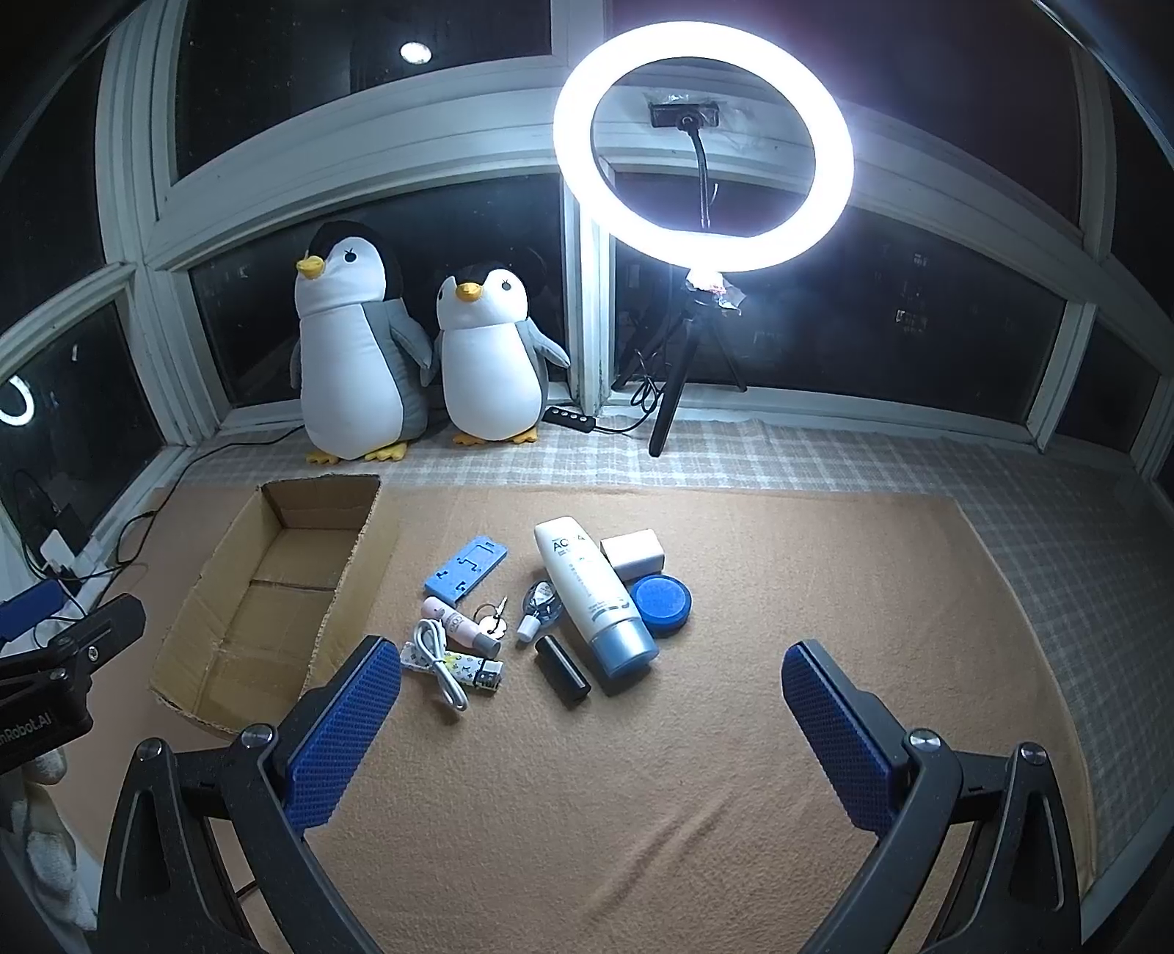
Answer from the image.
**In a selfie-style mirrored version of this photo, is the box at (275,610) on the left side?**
no

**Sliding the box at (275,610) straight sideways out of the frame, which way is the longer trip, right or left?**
right

